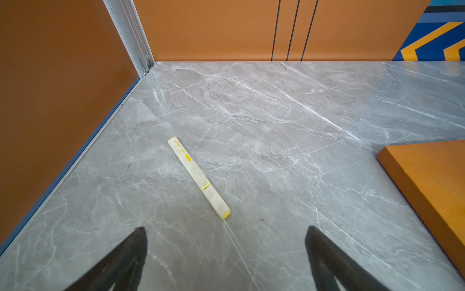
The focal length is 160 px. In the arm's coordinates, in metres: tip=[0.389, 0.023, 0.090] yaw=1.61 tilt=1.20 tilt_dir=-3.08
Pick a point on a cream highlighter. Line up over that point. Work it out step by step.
Cream highlighter: at (198, 177)
Where the gripper would land: (229, 260)
Error right in the image ≈ -0.036 m
Error up in the image ≈ 0.077 m
Image right, in the arm's axes = (cos(yaw), sin(yaw)) = (cos(1.61), sin(1.61)) = (-0.039, 0.999)
Image up, in the arm's axes = (-sin(yaw), cos(yaw)) = (-0.999, -0.039)
Move = error right × image right + error up × image up = -0.036 × (-0.039, 0.999) + 0.077 × (-0.999, -0.039) = (-0.076, -0.039) m
New position = tip + move = (0.389, 0.023) + (-0.076, -0.039) = (0.313, -0.016) m
Distance to move = √((-0.076)² + (-0.039)²) = 0.085 m
Lined up before moving (within 0.02 m)? 0.085 ≥ 0.02, so no
